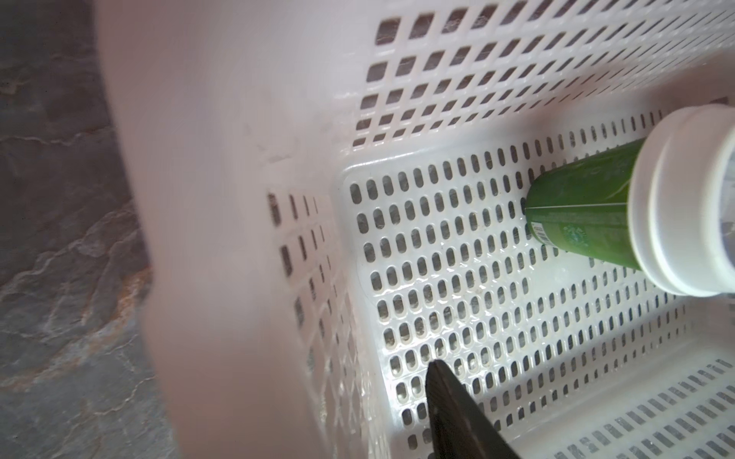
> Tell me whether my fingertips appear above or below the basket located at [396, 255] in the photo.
below
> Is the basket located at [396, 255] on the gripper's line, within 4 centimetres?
yep
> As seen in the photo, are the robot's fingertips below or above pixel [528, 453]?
above
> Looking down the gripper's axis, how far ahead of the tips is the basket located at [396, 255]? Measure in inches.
2.4
